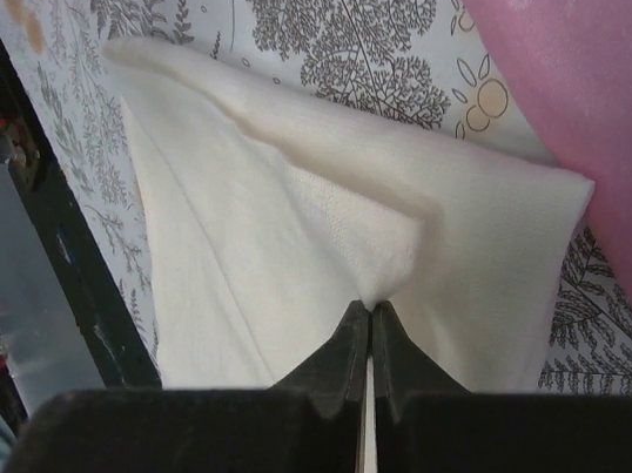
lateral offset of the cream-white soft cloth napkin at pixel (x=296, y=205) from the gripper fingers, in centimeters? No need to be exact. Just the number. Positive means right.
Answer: -3
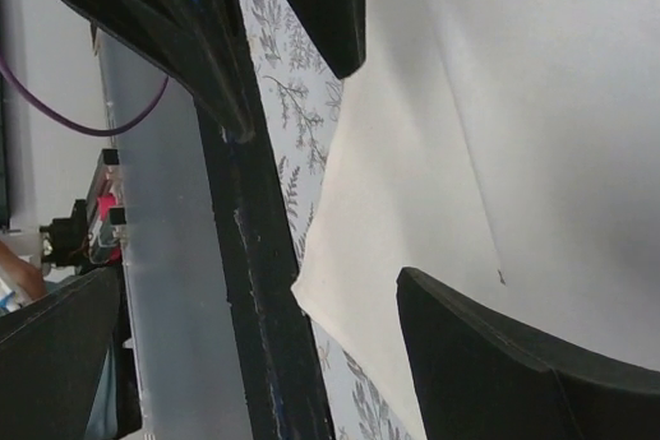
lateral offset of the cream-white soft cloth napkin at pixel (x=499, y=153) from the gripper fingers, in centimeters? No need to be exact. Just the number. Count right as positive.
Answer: +10
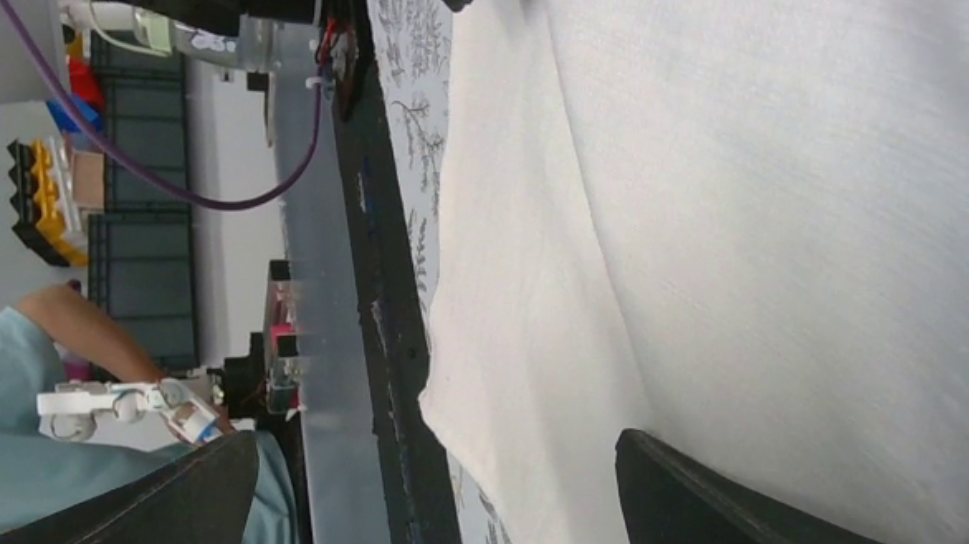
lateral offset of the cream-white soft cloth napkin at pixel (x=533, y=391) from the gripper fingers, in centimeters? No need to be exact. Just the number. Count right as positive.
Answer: +3
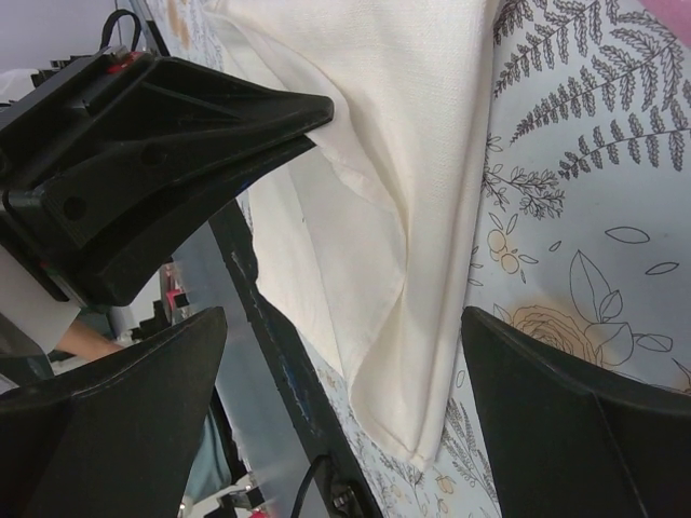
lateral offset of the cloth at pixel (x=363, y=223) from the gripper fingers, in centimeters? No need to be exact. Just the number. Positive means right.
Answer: +1
